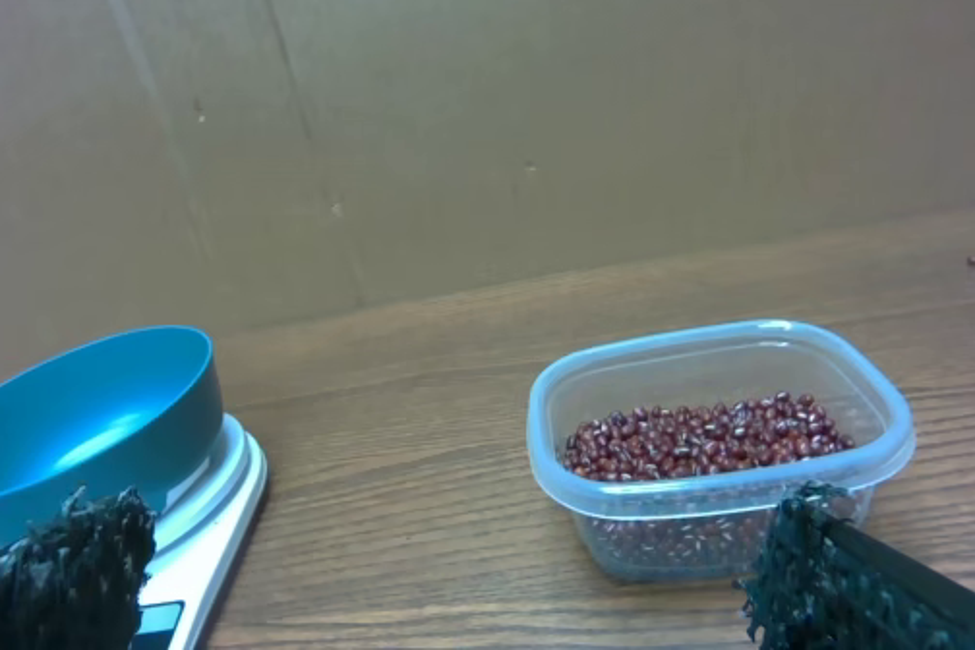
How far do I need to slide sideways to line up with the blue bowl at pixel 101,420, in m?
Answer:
0.253 metres left to line up with the blue bowl at pixel 101,420.
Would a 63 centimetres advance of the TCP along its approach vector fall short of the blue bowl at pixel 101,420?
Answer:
No.
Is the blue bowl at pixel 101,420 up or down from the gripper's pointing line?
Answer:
To aim directly at the blue bowl at pixel 101,420, the end effector must shift, in its own frame, down.
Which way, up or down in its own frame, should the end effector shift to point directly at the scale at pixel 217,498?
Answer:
To aim directly at the scale at pixel 217,498, the end effector must shift, in its own frame, down.
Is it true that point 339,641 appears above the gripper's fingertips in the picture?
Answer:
No.
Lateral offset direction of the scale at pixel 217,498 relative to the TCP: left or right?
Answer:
Left.
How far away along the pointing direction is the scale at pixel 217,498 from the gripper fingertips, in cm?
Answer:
21.1 centimetres along the approach axis.
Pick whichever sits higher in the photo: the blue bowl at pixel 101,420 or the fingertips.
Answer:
In the photo, the blue bowl at pixel 101,420 appears higher than the fingertips.
